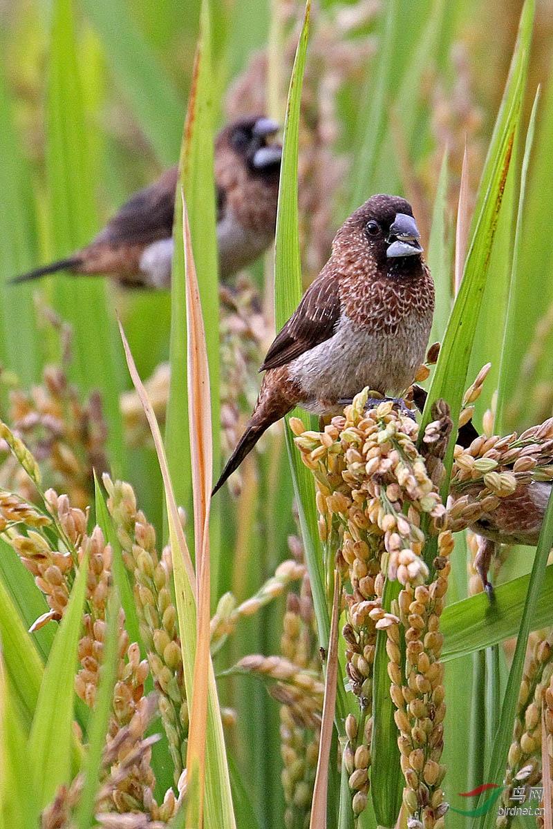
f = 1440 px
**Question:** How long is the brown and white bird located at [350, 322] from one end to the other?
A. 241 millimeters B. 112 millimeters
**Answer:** B

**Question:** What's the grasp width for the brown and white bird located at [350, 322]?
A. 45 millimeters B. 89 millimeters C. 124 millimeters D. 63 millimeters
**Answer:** A

